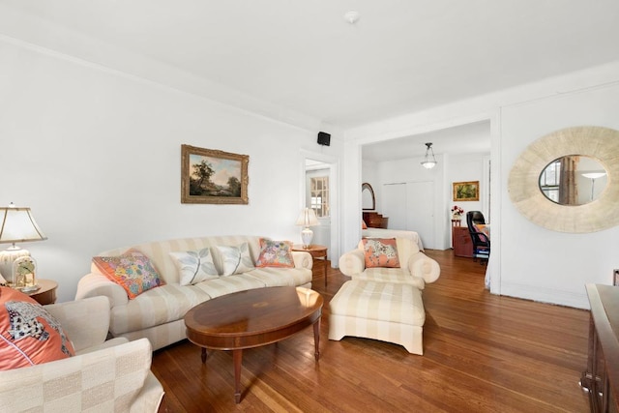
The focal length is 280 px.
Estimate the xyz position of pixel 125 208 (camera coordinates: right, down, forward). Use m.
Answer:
(-1.89, 0.02, 2.89)

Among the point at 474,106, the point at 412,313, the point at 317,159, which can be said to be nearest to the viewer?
the point at 412,313

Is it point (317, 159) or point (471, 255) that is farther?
point (471, 255)

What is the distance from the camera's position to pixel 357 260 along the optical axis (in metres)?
3.34

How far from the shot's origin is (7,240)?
6.22 ft

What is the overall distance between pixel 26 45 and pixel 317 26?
8.08 feet

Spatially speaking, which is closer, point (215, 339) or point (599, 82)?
point (215, 339)

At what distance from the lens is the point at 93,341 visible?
166cm

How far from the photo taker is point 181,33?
2.55 meters

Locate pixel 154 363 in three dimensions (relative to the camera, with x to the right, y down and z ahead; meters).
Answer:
(-1.18, 1.19, 2.14)

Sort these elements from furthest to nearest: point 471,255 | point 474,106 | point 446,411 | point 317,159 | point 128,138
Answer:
point 471,255 > point 317,159 > point 474,106 > point 128,138 > point 446,411

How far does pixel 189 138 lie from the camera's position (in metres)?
3.38

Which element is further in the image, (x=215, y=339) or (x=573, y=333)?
(x=573, y=333)

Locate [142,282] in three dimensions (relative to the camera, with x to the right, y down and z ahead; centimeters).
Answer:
(-144, 66, 244)

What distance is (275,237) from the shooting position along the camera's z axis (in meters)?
4.33

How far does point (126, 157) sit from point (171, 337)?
1844mm

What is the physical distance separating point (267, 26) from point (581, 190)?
3.89 m

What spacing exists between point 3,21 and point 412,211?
8.17 metres

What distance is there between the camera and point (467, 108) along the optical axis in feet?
13.5

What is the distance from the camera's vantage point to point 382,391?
5.89 ft

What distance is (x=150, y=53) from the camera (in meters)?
2.90

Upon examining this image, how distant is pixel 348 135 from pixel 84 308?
4.88 metres

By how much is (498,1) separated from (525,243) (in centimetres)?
286
